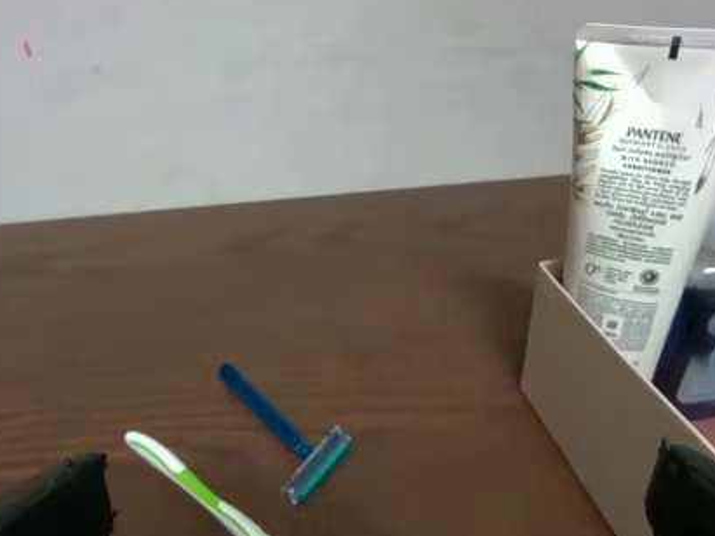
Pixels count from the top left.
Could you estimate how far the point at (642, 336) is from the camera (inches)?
10.7
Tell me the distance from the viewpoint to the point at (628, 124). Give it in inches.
9.3
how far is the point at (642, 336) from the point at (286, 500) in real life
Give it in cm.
19.7
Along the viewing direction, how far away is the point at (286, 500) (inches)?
11.4
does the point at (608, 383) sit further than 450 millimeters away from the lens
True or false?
false
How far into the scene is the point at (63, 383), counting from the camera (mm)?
372
